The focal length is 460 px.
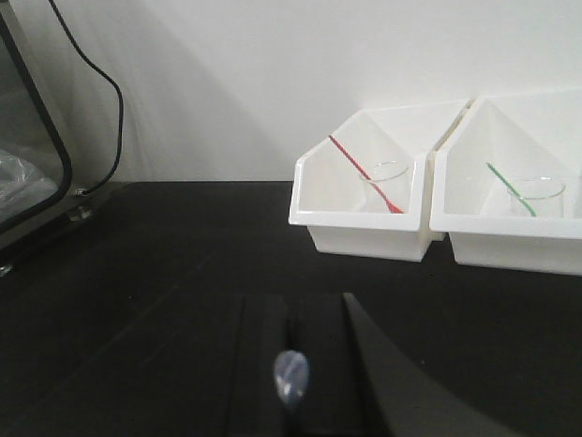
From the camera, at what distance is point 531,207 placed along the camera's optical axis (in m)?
0.435

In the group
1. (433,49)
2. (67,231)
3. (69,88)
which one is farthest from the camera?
(69,88)

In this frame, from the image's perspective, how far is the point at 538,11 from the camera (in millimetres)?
496

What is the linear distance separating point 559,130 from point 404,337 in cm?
32.5

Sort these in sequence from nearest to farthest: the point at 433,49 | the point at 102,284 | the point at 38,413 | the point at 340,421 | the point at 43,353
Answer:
the point at 340,421, the point at 38,413, the point at 43,353, the point at 433,49, the point at 102,284

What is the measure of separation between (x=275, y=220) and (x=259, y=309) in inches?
22.19

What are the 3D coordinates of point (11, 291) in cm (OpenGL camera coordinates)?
(-40.4, -10.5, -67.7)

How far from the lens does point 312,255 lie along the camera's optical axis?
555 millimetres

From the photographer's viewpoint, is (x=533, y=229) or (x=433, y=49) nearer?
(x=533, y=229)

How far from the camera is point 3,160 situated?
775mm

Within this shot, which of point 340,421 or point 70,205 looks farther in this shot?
point 70,205

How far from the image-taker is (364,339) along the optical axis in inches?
3.67

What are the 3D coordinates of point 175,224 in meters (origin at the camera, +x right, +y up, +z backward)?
(-0.188, -0.010, -0.754)

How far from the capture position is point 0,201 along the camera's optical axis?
30.56 inches

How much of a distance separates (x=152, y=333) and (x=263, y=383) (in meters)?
0.443

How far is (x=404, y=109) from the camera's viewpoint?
621 millimetres

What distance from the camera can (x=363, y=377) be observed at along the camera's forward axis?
83mm

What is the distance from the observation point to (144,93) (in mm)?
880

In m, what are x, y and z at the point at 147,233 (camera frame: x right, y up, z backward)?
(-0.232, -0.024, -0.751)

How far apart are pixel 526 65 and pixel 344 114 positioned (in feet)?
0.808

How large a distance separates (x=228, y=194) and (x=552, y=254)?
1.784 ft

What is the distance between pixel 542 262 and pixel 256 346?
0.395 m

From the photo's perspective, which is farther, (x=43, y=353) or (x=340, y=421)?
(x=43, y=353)
